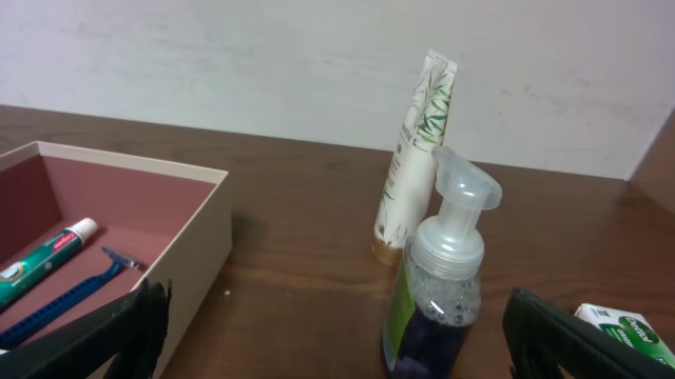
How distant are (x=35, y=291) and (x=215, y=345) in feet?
0.54

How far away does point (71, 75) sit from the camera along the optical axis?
0.56 meters

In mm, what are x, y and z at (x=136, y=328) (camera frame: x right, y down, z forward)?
(-48, 34, 82)

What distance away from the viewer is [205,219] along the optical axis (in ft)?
0.88

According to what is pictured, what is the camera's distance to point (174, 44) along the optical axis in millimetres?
531

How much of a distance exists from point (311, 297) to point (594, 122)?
22.34 inches

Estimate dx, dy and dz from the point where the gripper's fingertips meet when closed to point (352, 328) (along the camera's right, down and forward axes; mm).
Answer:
(16, 84, 192)

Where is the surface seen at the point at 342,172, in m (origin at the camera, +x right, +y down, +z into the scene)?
(0.012, -0.024, 0.525)

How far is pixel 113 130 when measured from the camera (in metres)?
0.56

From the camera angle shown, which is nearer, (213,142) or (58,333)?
(58,333)

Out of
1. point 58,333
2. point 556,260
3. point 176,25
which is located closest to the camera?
point 58,333

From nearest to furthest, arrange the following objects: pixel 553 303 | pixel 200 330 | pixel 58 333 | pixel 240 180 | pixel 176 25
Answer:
pixel 58 333 < pixel 200 330 < pixel 553 303 < pixel 240 180 < pixel 176 25

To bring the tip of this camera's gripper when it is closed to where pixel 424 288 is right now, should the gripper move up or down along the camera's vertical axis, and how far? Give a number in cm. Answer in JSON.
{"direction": "down", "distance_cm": 2.3}

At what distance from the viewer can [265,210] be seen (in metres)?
0.42

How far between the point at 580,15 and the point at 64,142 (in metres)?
0.78

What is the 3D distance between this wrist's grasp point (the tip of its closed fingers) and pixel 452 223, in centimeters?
11.6

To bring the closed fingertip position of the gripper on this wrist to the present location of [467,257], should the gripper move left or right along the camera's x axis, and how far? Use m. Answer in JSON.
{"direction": "right", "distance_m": 0.073}

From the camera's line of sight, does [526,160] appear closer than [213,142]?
No

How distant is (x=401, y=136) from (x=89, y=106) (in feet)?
1.87

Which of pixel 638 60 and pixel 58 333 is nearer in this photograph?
pixel 58 333

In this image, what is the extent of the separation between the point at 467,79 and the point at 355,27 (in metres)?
0.20

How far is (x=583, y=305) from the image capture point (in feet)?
1.00

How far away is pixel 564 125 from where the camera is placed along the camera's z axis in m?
0.58

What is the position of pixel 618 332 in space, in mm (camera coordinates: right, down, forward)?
(231, 117, 275)

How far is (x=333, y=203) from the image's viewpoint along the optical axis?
450mm

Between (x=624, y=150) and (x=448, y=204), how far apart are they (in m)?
0.61

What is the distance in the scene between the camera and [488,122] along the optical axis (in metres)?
0.58
